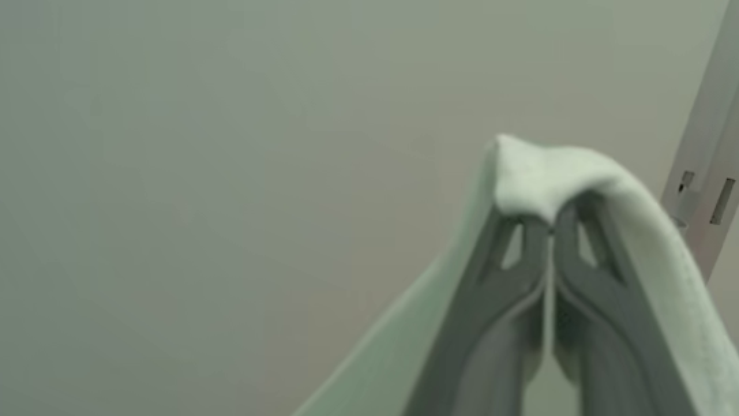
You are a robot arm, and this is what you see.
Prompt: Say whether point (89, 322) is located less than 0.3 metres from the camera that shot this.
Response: nope

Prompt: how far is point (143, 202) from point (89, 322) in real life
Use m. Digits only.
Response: 0.075

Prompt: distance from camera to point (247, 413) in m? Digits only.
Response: 0.430

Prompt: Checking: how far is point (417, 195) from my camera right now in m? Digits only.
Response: 0.392

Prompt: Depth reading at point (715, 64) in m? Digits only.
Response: 0.380

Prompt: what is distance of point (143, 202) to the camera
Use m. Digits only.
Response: 0.381

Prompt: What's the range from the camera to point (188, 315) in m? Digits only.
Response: 0.406

